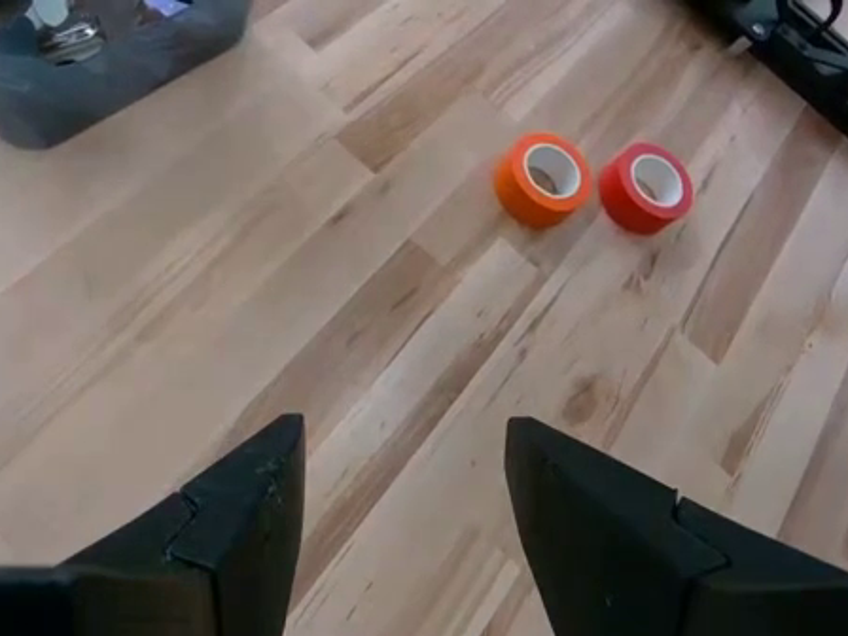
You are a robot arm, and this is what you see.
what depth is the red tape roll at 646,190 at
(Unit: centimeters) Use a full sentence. In this image, the depth of the red tape roll at 646,190 is roughly 45.0 cm.
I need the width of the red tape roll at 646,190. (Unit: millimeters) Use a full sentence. A grasp on the red tape roll at 646,190 requires a jaw opening of about 67 mm.
